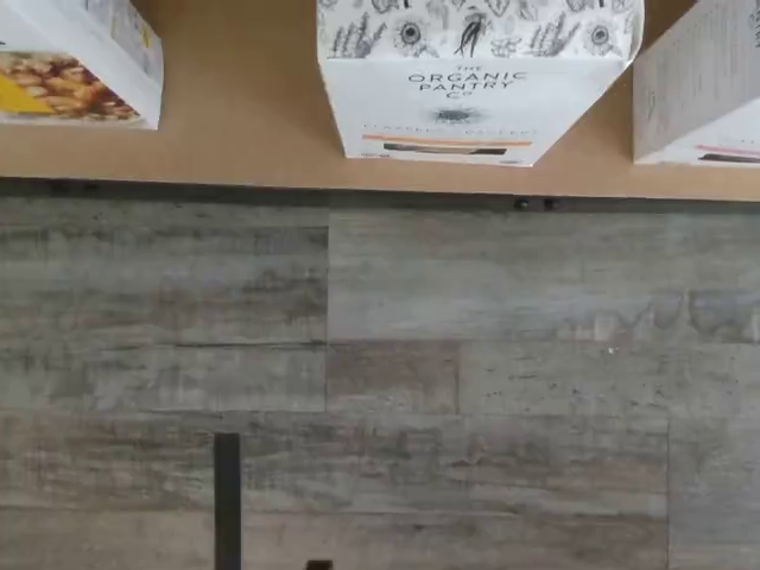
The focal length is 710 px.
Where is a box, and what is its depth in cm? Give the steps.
Position in the image: (476, 82)
Opposite edges: (325, 83), (610, 83)
Size in pixels = 610 - 325 = 285 px
Actual size ≈ 11.8 cm
Depth = focal length * actual size / size in pixels = 710 * 11.8 / 285 = 29.4 cm
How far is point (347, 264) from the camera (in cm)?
52.5
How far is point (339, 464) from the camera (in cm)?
52.0
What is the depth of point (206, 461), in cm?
52.0
